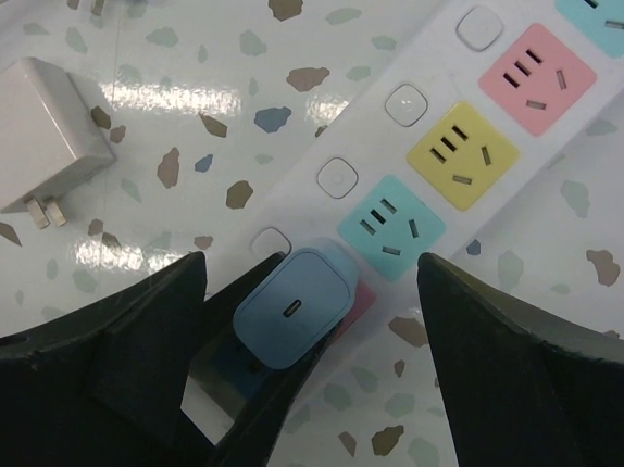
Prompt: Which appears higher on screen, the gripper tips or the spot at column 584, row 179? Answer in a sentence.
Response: In the photo, the spot at column 584, row 179 appears higher than the gripper tips.

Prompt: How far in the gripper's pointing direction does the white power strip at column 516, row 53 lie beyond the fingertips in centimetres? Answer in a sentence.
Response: The white power strip at column 516, row 53 lies ahead of the gripper tips, along the gripper axis, by 7.8 cm.

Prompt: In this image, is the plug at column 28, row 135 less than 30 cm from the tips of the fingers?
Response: Yes

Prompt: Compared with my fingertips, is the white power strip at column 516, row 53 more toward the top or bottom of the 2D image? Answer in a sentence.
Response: The white power strip at column 516, row 53 is nearer the top of the 2D image than the fingertips.

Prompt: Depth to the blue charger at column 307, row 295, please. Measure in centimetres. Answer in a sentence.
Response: The camera sees the blue charger at column 307, row 295 at a depth of 15.2 cm.

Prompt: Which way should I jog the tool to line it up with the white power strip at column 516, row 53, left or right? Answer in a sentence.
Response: In the photo, the white power strip at column 516, row 53 is found to the right of the gripper.

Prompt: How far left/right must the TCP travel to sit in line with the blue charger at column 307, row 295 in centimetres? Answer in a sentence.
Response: The side offset from the fingertips to the blue charger at column 307, row 295 works out to 0.1 cm left.

